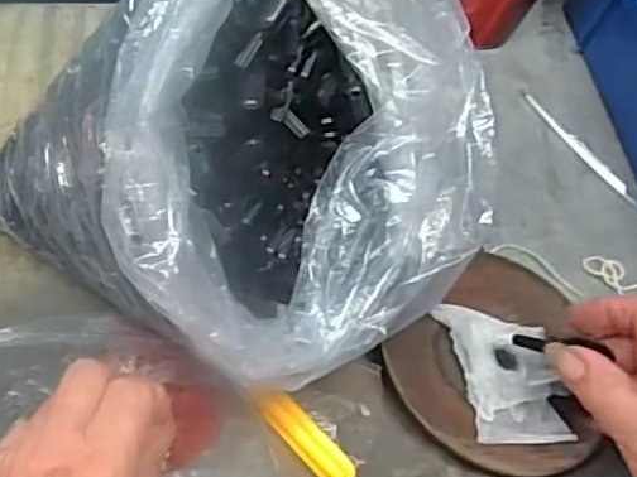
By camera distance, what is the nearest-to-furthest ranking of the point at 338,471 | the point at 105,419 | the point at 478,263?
the point at 105,419
the point at 338,471
the point at 478,263

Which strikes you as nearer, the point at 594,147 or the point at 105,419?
the point at 105,419

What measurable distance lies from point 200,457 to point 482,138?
196mm

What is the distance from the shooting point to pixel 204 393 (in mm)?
349

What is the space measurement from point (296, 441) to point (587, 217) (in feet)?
0.813

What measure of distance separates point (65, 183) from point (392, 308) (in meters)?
0.154

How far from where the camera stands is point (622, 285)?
47.3 cm

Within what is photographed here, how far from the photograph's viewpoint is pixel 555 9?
588 mm

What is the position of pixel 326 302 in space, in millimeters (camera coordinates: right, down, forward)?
(0, 27, 322)

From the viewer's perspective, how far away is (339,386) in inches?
15.10

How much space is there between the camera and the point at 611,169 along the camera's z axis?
20.43 inches

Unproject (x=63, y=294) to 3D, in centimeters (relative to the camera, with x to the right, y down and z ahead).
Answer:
(-13.8, 3.1, 36.9)

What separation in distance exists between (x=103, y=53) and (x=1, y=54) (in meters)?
0.183

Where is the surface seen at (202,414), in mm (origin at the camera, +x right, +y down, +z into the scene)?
(-58, 85, 348)

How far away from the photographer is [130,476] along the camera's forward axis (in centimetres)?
26.3

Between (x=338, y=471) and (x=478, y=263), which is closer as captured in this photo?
(x=338, y=471)

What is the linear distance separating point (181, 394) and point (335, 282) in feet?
0.307

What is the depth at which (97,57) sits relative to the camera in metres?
0.295

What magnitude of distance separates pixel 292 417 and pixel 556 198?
23.9 cm

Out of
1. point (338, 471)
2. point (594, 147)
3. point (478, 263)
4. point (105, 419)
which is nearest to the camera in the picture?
point (105, 419)

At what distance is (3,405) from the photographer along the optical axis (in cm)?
30.7

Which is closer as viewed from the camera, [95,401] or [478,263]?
[95,401]

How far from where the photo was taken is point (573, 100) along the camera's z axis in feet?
1.782
